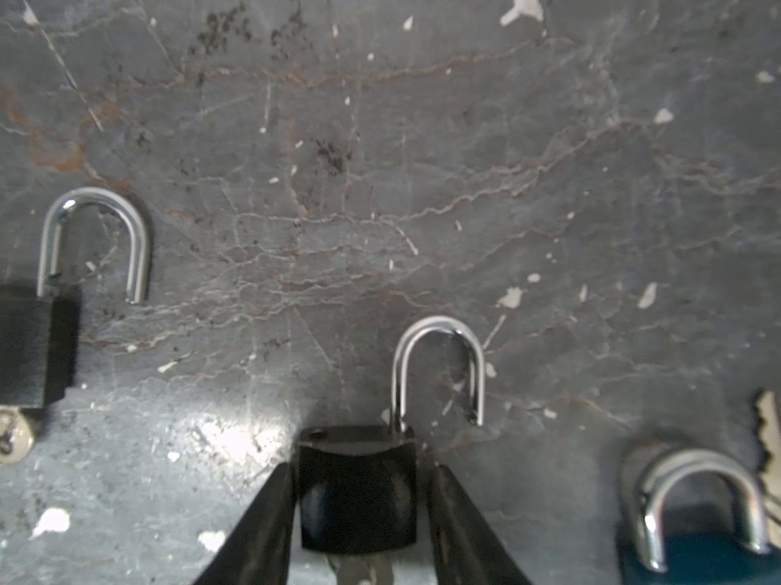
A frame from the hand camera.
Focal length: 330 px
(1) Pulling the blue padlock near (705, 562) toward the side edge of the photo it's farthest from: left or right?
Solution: left
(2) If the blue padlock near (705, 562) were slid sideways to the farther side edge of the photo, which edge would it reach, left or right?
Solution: left
